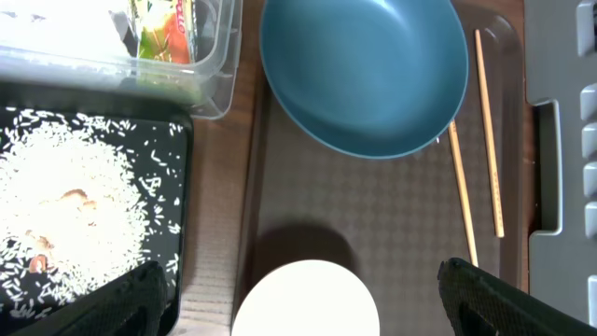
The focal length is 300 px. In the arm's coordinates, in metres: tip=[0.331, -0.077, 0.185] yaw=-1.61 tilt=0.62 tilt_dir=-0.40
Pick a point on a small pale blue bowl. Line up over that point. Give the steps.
Small pale blue bowl: pixel (366, 57)
Where the gripper would land: (248, 227)
Gap right in the image: about 0.117 m
Gap up in the image: about 0.177 m
Image right, in the arm's axes = (cos(yaw), sin(yaw)) = (cos(-1.61), sin(-1.61)) = (-0.039, -0.999)
Image up, in the arm's axes = (-sin(yaw), cos(yaw)) = (0.999, -0.039)
Move = gap right * image right + gap up * image up = 0.117 * (-0.039, -0.999) + 0.177 * (0.999, -0.039) = (0.172, -0.124) m
Target = tip + move = (0.331, -0.077) + (0.172, -0.124) = (0.503, -0.201) m
Length of the move = sqrt(0.172^2 + (-0.124)^2) = 0.212 m
Lined up before the move (within 0.02 m)? 0.212 >= 0.02, so no
